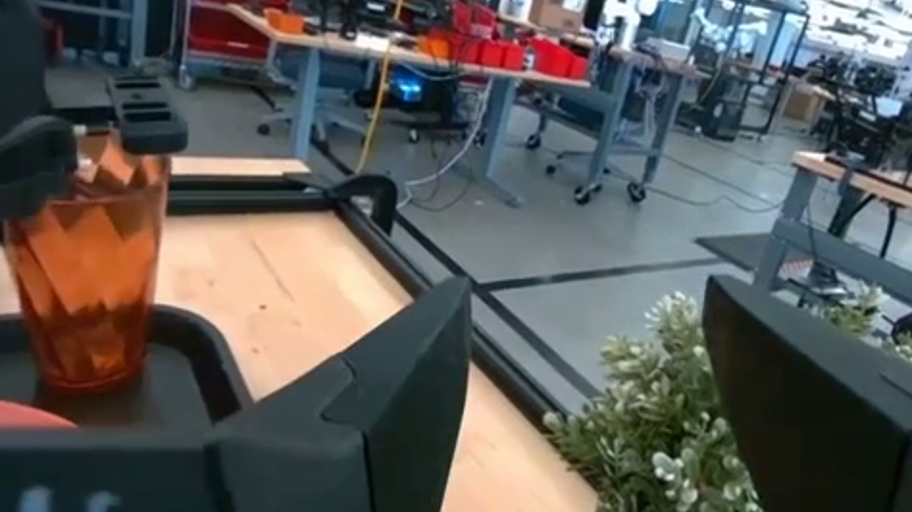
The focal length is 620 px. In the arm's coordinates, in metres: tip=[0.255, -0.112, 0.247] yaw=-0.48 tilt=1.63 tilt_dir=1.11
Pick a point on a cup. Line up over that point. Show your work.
Cup: at (85, 245)
Where the gripper would land: below the picture
Error right in the picture: about -0.232 m
Error up in the picture: about 0.220 m
Picture right, in the arm's axes = (cos(yaw), sin(yaw)) = (cos(-0.48), sin(-0.48)) = (0.887, -0.462)
Picture up, in the arm's axes = (-sin(yaw), cos(yaw)) = (0.462, 0.887)
Move = error right * picture right + error up * picture up = -0.232 * (0.887, -0.462) + 0.220 * (0.462, 0.887) = (-0.104, 0.302) m
Target = tip + move = (0.255, -0.112) + (-0.104, 0.302) = (0.151, 0.190) m
Distance to move = sqrt((-0.104)^2 + 0.302^2) = 0.319 m
Lined up before the move (within 0.02 m)? 0.319 >= 0.02, so no
